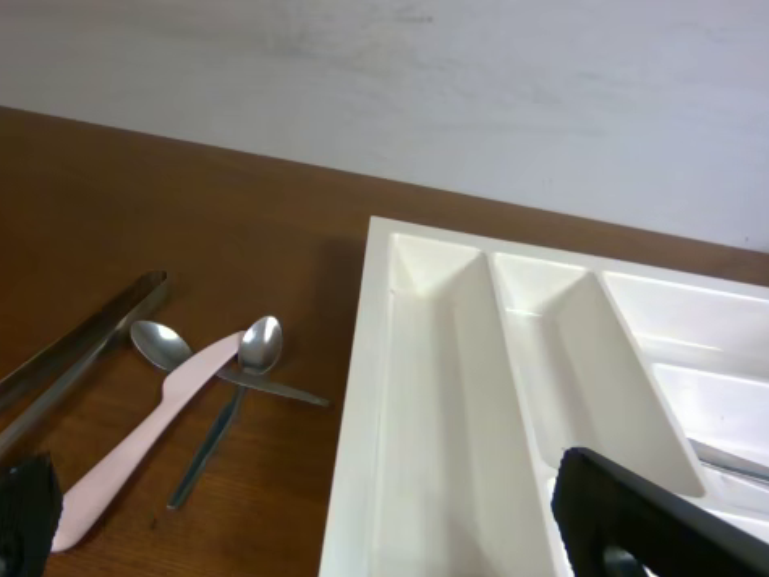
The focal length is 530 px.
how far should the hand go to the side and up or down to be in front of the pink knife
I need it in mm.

106 mm left and 125 mm down, then it's aligned.

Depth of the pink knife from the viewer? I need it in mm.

250 mm from the camera.

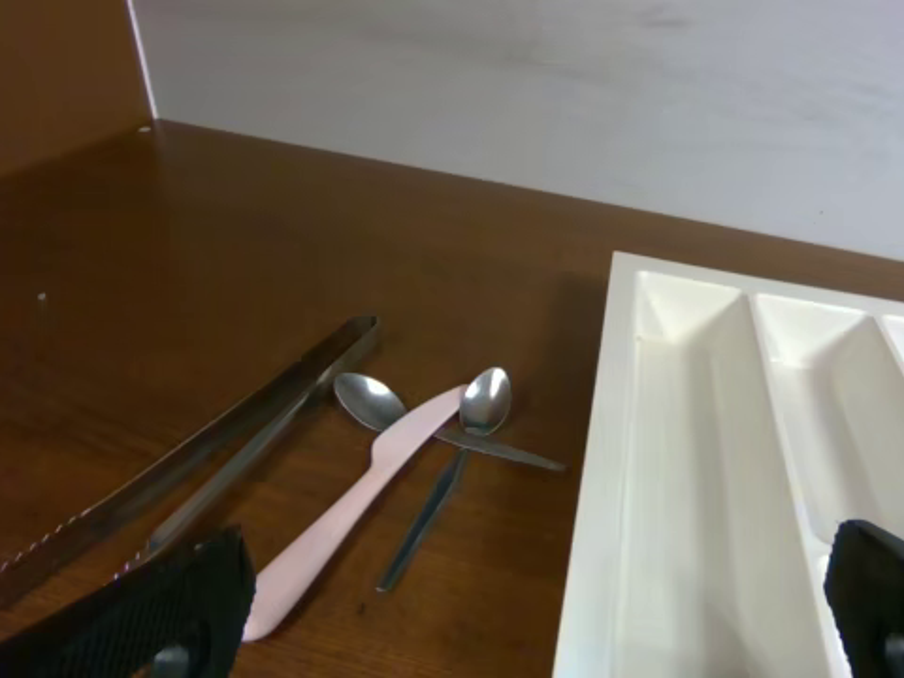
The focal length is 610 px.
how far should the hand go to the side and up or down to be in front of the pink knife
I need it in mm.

106 mm left and 125 mm down, then it's aligned.

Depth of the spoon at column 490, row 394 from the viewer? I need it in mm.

330 mm from the camera.

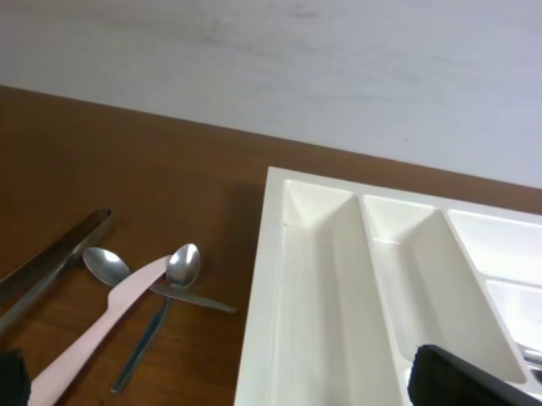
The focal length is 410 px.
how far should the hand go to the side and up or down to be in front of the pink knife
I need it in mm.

106 mm left and 125 mm down, then it's aligned.

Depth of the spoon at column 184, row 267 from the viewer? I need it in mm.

330 mm from the camera.

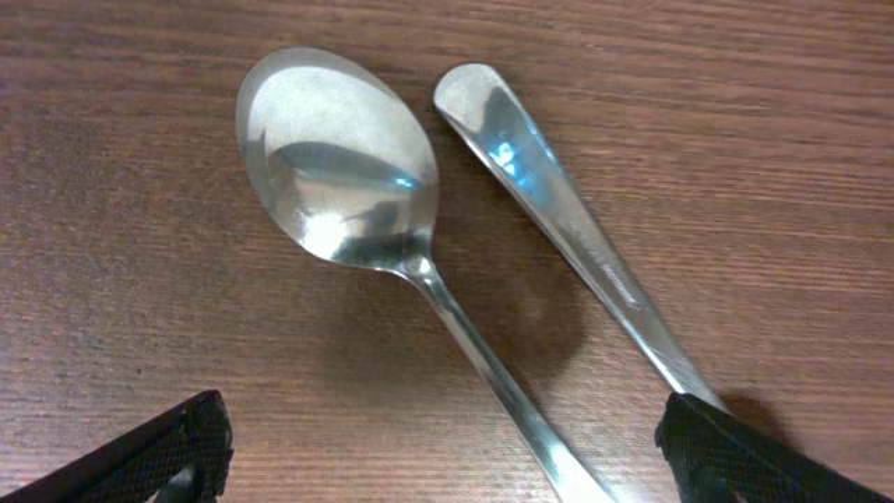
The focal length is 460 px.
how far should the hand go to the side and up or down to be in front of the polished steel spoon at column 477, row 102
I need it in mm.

9 mm right and 57 mm up, then it's aligned.

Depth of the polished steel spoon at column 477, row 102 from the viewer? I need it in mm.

119 mm from the camera.

